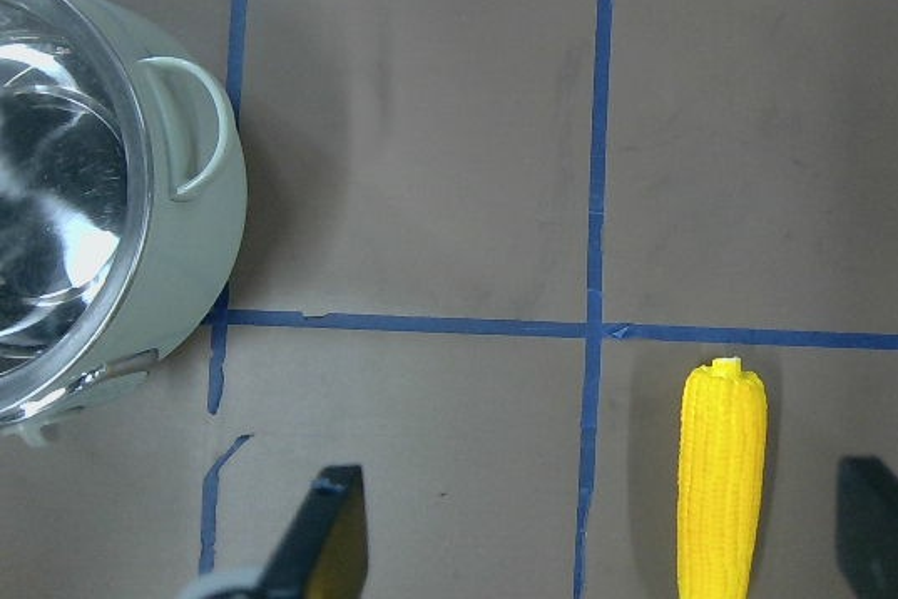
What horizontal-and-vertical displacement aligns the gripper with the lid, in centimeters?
left 29.4 / up 8.0
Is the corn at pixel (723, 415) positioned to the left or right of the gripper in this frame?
right
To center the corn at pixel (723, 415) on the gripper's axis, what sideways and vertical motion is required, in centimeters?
right 9.3 / down 9.9
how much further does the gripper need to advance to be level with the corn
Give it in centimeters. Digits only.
28.6
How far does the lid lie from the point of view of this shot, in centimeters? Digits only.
46.1
